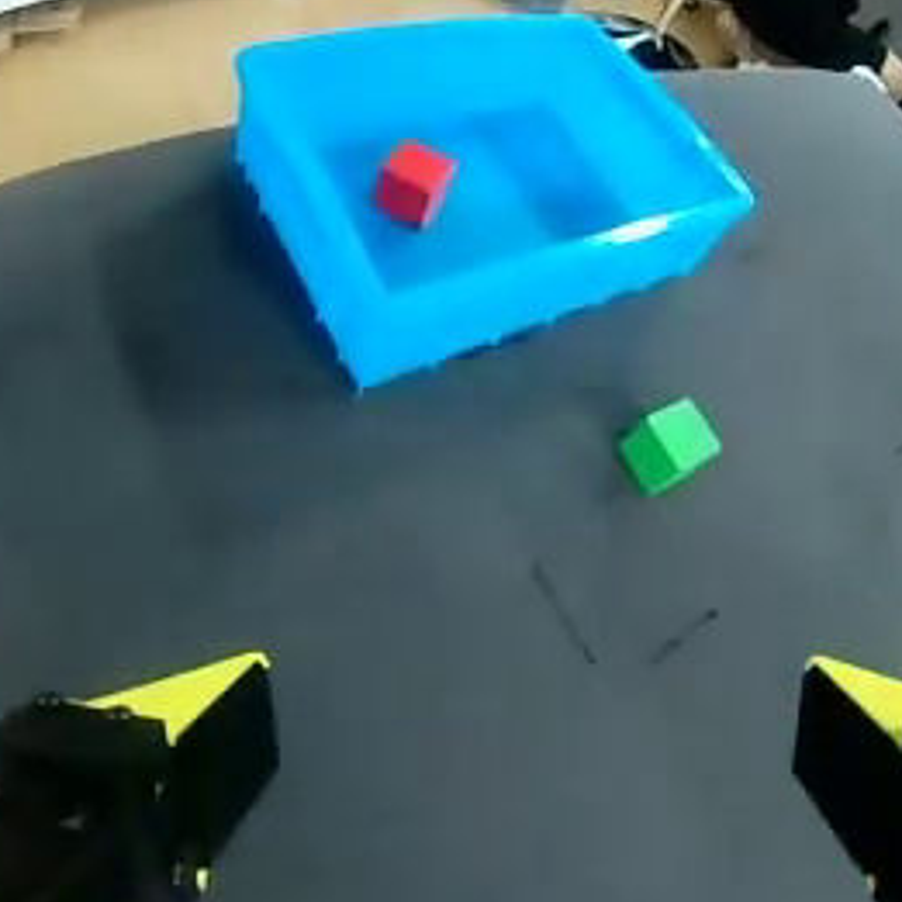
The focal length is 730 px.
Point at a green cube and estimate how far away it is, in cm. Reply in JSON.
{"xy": [668, 447], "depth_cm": 31.9}
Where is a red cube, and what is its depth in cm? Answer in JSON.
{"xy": [412, 181], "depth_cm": 33.9}
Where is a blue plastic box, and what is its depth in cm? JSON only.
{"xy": [502, 302], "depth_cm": 30.8}
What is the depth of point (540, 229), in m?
0.394
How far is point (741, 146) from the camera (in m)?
0.525
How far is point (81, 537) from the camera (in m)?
0.240
